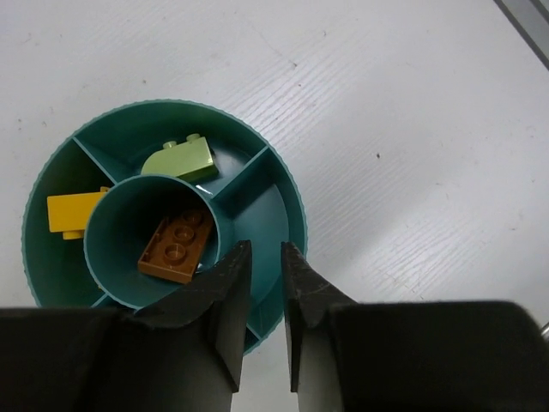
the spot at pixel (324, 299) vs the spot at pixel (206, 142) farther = The spot at pixel (206, 142)
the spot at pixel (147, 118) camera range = 19.1 cm
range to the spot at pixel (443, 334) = 3.2 cm
